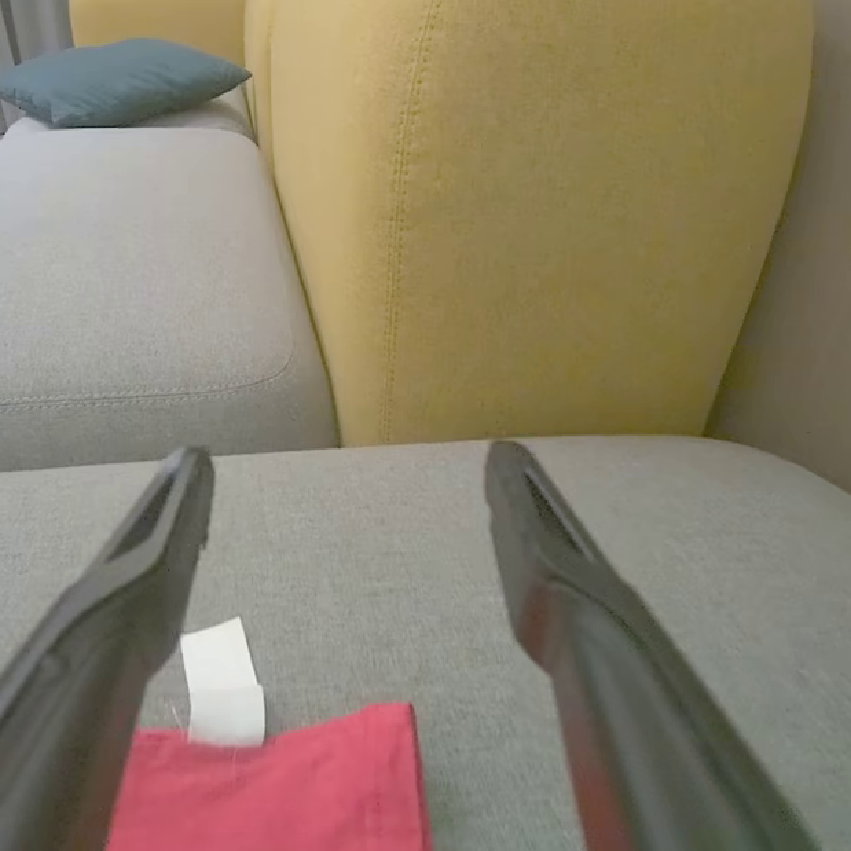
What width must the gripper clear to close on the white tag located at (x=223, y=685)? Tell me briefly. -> roughly 2.6 centimetres
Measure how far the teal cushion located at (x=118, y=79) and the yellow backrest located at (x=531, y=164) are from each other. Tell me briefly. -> About 132.9 centimetres apart.
